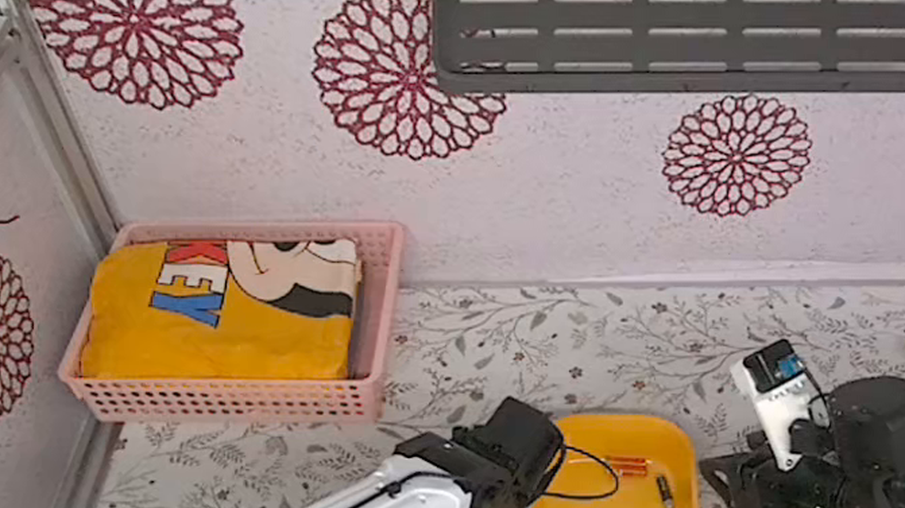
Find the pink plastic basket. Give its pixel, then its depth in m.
(180, 320), 1.092 m
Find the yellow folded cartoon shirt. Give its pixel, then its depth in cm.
(285, 307), 112.1 cm
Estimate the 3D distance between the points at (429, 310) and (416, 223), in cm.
10.7
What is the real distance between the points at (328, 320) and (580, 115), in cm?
36.0
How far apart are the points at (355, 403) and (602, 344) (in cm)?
30.0
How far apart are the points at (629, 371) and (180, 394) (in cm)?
49.3
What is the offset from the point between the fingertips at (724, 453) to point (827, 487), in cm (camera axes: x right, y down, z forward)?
5.3, 1.5, -13.5
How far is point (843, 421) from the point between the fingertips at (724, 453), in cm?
19.9
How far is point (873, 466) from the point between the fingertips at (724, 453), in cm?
20.3
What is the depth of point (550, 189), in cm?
118.0
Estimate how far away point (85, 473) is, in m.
1.124
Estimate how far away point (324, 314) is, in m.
1.117
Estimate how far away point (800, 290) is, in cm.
125.2
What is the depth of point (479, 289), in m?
1.252
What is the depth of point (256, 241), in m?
1.200
